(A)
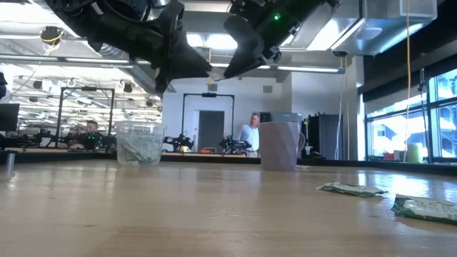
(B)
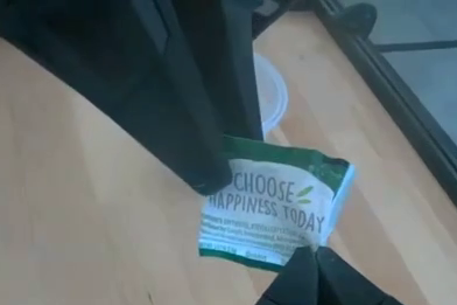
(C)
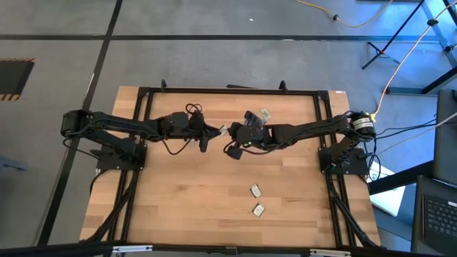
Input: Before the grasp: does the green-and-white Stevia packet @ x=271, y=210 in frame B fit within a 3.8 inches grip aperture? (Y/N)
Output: Y.
